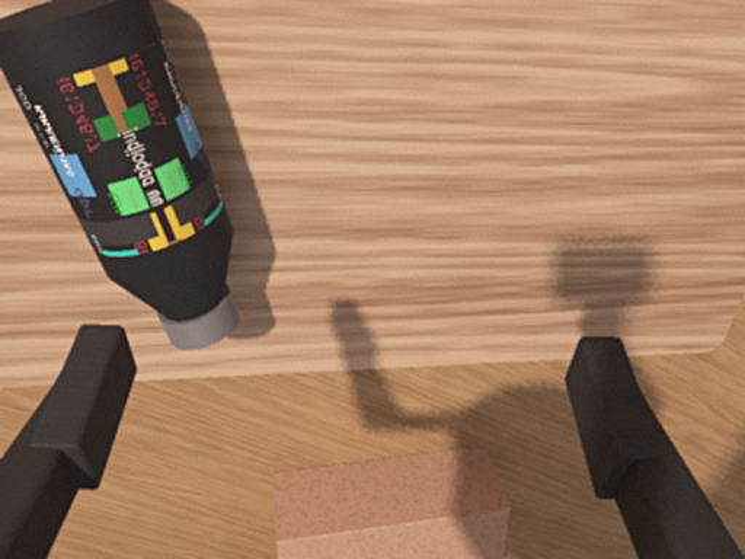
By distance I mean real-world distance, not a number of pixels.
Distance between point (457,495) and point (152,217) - 0.221 meters
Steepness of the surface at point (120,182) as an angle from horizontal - 1°
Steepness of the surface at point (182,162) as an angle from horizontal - 52°
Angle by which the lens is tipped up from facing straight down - 33°
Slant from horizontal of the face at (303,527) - 90°
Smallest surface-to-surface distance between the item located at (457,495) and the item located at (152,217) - 0.123 meters
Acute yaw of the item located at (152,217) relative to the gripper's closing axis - 76°
